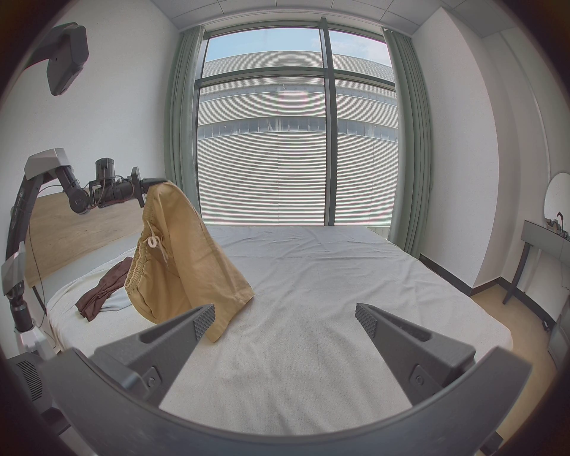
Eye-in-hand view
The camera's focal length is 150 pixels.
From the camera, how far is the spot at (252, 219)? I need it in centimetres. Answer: 161.6 cm from the camera.
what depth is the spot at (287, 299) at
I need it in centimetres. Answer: Somewhere near 50.5 cm.
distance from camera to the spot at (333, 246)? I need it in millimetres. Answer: Looks like 966 mm.
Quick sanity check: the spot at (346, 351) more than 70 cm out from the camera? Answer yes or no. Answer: no
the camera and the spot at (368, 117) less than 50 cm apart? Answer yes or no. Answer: no
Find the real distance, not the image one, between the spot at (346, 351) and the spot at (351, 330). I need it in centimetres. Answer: roughly 6.9 cm
